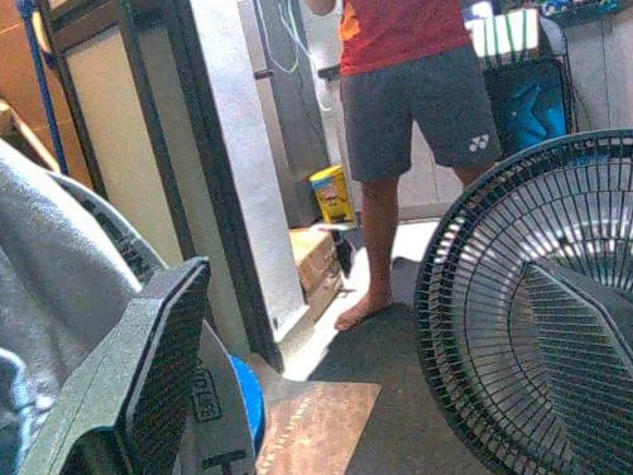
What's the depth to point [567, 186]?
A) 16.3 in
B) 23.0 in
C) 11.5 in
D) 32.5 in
A)
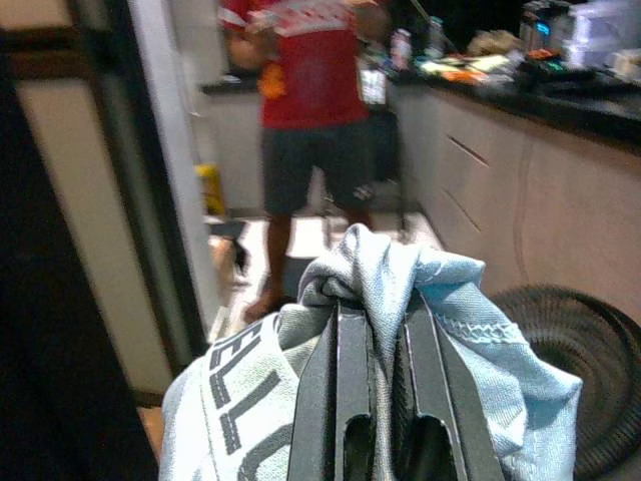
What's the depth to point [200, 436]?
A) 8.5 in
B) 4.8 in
B)
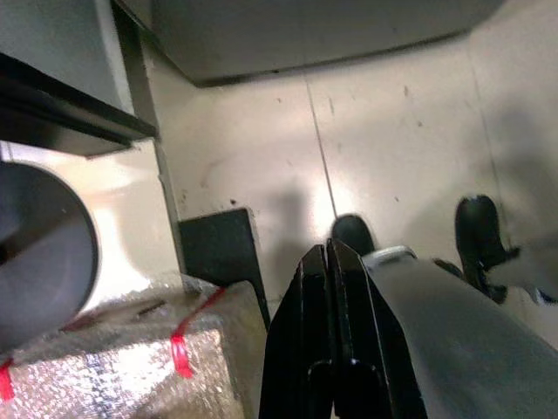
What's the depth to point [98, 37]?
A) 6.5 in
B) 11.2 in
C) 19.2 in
C)
